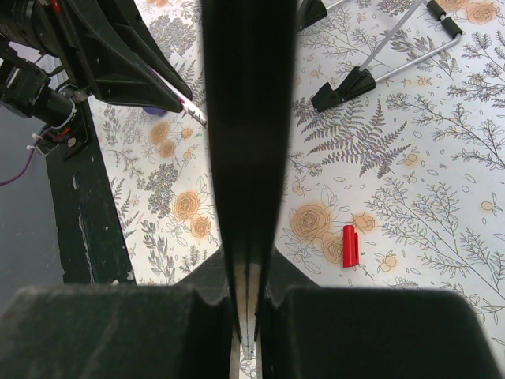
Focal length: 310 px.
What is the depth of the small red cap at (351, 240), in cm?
31.0
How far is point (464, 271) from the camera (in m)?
0.265
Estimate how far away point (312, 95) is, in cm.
39.4
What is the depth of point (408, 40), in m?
0.365
